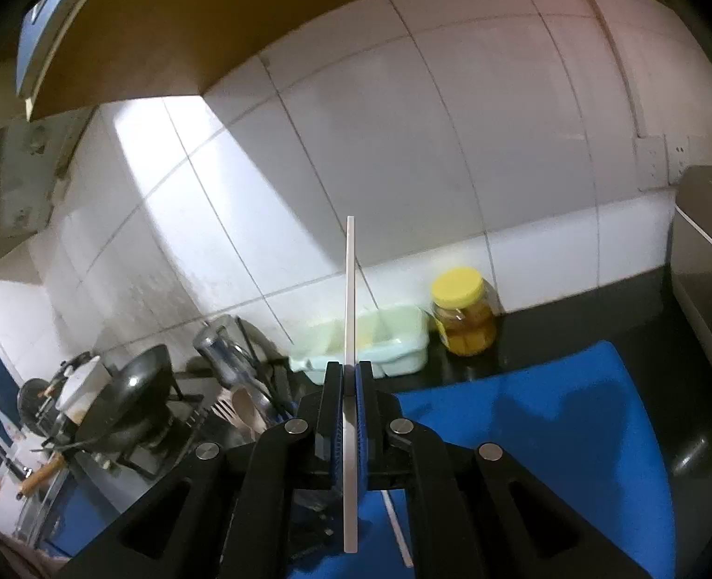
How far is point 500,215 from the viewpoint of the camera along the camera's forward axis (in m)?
0.359

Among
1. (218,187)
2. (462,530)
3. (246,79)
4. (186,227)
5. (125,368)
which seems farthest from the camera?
(125,368)

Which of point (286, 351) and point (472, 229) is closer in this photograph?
point (472, 229)

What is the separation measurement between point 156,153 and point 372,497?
646mm

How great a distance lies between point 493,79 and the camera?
0.263m

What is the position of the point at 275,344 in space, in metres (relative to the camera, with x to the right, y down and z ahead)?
(-0.170, 0.117, 0.580)

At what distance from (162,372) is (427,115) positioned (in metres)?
0.612

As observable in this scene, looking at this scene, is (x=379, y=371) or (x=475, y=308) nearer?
(x=475, y=308)

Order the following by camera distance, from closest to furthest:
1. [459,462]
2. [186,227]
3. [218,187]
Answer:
[459,462], [218,187], [186,227]

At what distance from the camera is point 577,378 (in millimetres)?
268

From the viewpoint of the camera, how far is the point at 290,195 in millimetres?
406

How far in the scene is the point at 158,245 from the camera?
508mm

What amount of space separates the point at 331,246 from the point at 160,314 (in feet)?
1.746

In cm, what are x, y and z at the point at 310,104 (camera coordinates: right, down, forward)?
(-6.1, -25.3, 32.9)

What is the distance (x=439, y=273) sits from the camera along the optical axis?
426 mm

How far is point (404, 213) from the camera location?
389 millimetres

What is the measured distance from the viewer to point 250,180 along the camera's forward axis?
0.403m

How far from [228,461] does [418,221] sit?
0.379 metres

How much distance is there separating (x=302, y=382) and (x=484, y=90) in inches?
21.72

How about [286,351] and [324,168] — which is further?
[286,351]

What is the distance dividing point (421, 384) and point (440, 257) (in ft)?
0.617

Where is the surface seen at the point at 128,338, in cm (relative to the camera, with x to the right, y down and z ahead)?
(-79.5, 16.8, 75.7)

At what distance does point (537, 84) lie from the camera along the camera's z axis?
9.72 inches
